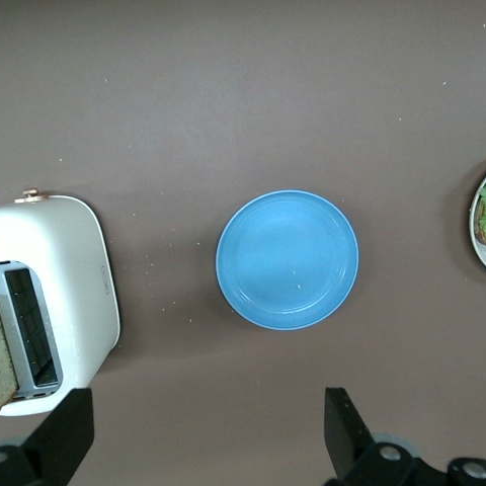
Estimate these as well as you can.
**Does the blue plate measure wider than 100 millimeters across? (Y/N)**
Y

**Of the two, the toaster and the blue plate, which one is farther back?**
the blue plate

